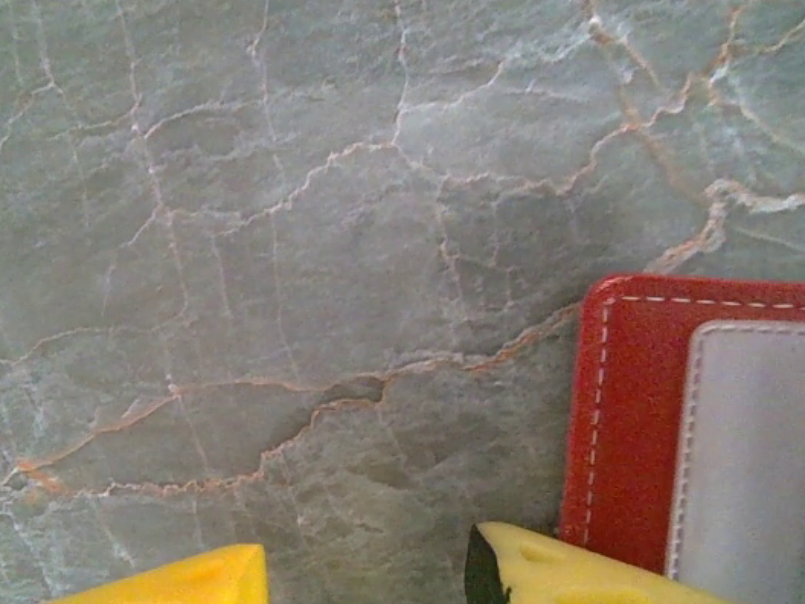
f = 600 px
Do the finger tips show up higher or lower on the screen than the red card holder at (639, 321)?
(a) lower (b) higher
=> a
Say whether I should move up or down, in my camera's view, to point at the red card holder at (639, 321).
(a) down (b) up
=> b
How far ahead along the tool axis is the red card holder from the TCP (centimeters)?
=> 0.7cm
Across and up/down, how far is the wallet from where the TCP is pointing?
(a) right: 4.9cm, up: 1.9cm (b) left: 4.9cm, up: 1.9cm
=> a
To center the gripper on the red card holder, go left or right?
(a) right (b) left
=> a
